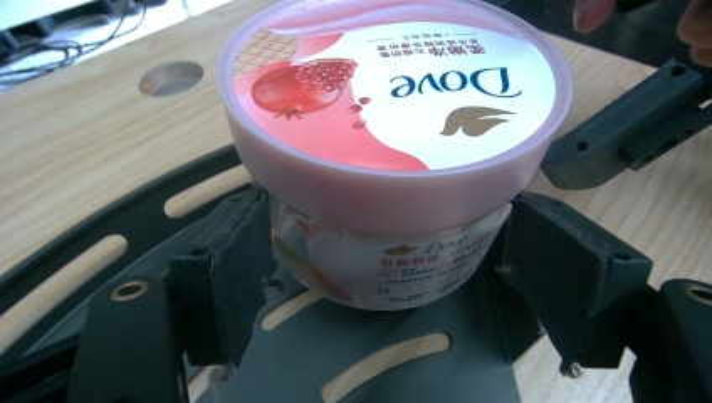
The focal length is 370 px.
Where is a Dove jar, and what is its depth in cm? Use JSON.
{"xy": [397, 99], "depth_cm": 7.9}
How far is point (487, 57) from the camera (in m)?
0.087
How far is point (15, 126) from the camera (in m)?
0.254
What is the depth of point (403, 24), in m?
0.095
